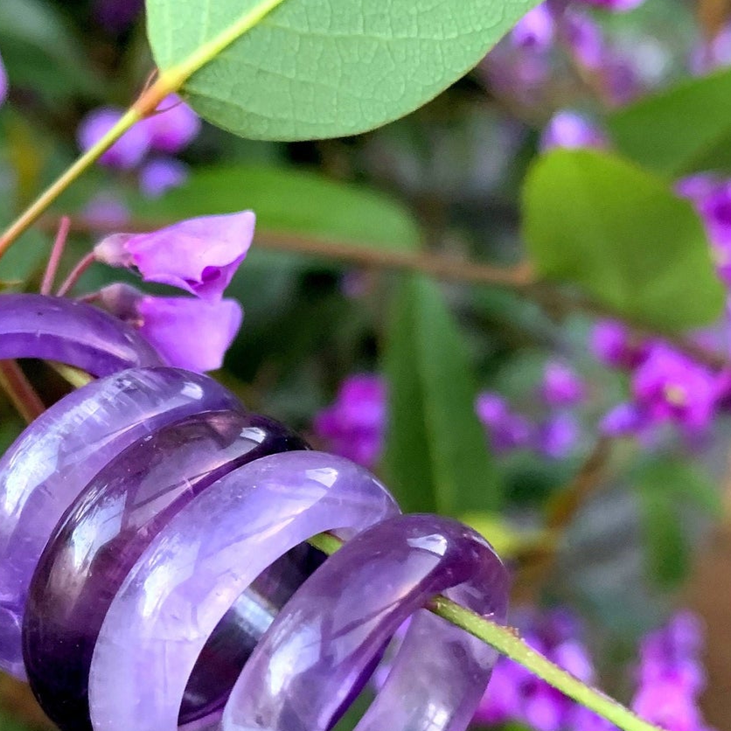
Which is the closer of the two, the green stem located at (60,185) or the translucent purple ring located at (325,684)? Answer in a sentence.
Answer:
Of the green stem located at (60,185) and the translucent purple ring located at (325,684), the one in front from the camera's view is the translucent purple ring.
